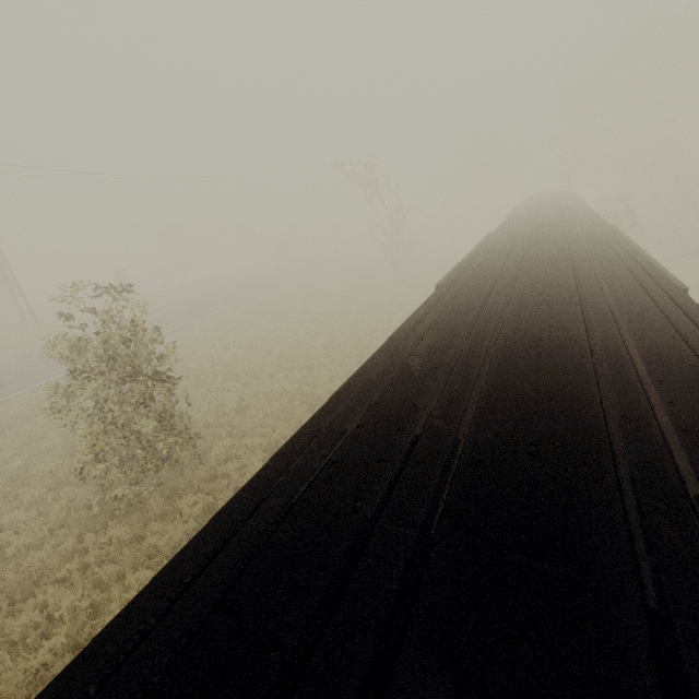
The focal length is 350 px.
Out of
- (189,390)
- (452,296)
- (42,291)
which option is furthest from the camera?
(42,291)

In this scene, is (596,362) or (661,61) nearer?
(596,362)

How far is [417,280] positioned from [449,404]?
86.6 ft

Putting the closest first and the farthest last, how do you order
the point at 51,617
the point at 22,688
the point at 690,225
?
the point at 22,688
the point at 51,617
the point at 690,225

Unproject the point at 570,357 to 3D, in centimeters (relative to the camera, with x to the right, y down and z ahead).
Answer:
(194, 7, 306)

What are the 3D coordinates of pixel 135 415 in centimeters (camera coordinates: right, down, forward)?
(-466, 144, 763)

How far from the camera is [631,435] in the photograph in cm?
214

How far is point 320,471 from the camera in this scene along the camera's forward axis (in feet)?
7.58

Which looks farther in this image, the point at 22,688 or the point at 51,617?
the point at 51,617

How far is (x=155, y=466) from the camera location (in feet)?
27.9

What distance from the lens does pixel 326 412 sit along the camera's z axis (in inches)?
122

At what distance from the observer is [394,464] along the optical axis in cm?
213

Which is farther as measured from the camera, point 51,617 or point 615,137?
point 615,137

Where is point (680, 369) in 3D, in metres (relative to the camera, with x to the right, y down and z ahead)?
(2.73, 0.17, 2.88)

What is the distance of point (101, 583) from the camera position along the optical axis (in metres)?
7.77

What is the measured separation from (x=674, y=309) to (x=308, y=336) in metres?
16.7

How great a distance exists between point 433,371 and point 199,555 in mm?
2280

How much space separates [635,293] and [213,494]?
10.0 metres

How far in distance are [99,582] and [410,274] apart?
27.9m

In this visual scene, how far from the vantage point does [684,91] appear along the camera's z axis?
31.5 m

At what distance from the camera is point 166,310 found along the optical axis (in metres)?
28.0
